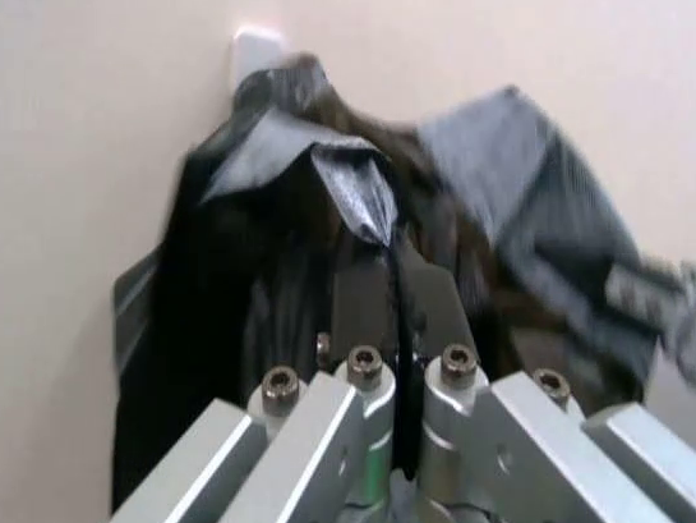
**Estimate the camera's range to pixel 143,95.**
I'd estimate 354mm.

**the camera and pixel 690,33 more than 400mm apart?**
Yes.

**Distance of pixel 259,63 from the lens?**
Estimated at 392mm.

